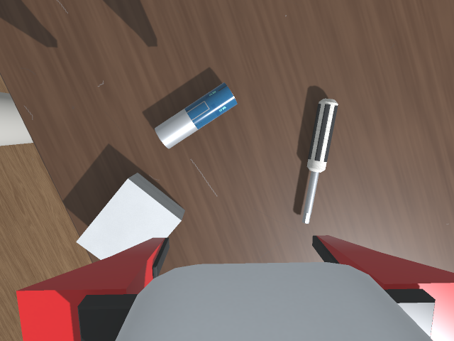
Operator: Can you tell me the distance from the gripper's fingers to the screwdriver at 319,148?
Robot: 5.5 inches
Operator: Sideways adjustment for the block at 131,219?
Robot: 3.3 inches to the left
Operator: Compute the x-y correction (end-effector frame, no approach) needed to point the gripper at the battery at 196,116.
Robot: 1.1 inches to the left; 2.4 inches up
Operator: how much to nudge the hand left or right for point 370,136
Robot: 5.0 inches to the right
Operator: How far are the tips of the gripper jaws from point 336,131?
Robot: 6.6 inches
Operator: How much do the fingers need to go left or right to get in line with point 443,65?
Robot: 7.4 inches to the right
